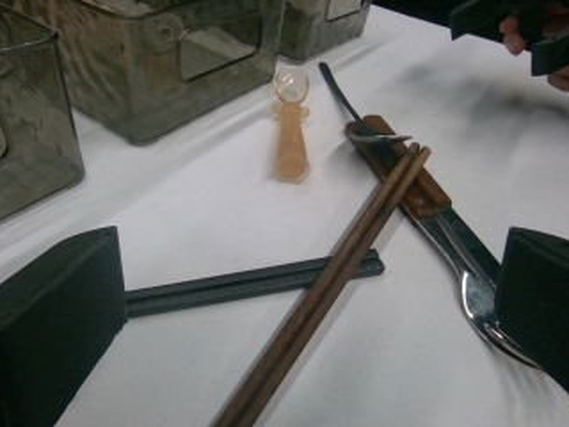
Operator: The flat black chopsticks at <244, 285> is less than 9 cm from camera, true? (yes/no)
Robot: no
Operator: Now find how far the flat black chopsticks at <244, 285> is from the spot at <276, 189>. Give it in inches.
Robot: 3
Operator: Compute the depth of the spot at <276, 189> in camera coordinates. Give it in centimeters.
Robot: 23
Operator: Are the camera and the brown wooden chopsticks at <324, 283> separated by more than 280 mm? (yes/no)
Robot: no
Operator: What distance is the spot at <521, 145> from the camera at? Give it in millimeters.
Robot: 319
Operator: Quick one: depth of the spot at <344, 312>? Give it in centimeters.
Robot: 17
